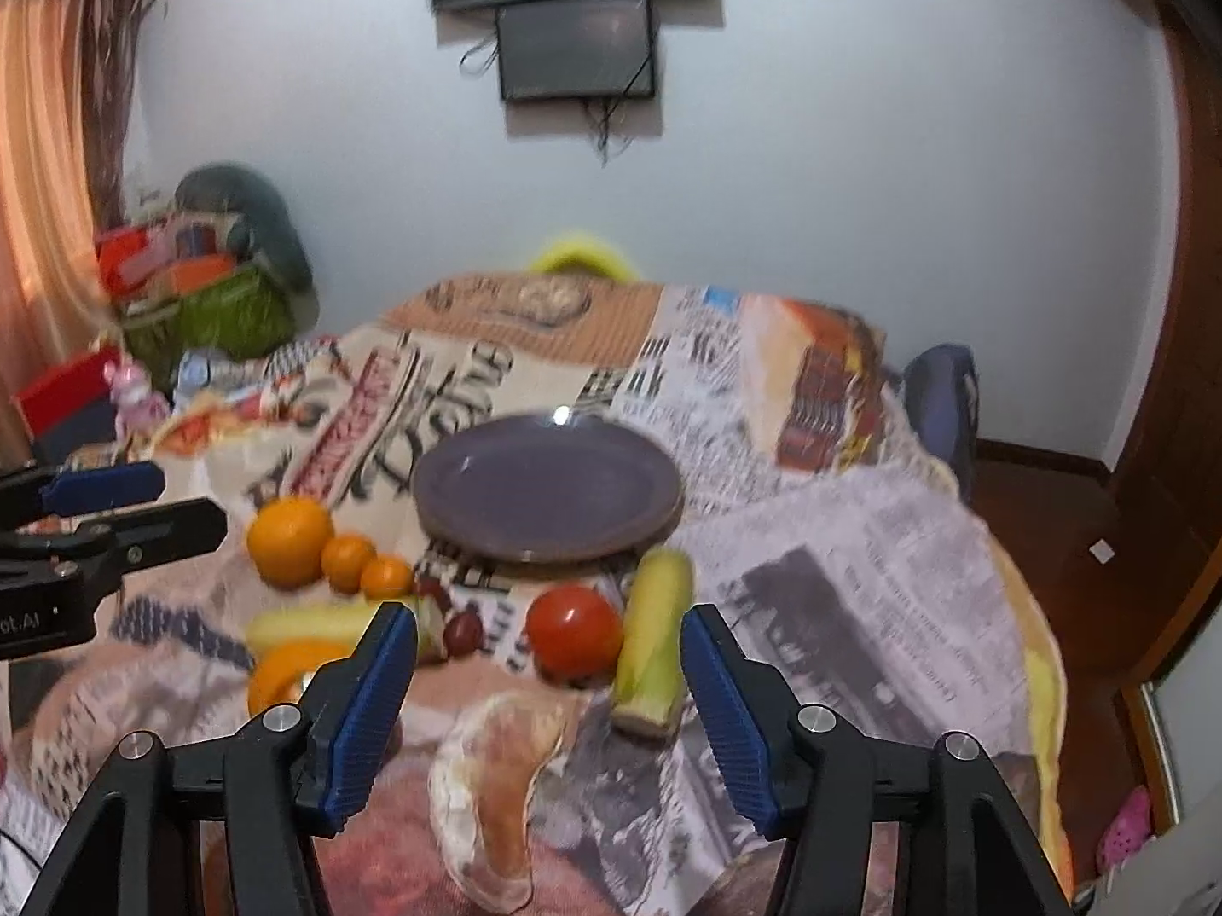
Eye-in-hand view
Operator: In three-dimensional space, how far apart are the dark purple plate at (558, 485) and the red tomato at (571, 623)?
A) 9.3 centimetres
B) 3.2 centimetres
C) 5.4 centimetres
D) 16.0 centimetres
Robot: D
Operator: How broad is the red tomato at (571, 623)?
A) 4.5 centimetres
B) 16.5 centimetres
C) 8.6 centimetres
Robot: A
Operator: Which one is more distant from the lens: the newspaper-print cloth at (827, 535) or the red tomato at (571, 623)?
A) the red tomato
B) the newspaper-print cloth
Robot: B
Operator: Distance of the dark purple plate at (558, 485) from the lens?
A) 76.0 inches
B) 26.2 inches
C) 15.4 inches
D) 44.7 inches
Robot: C
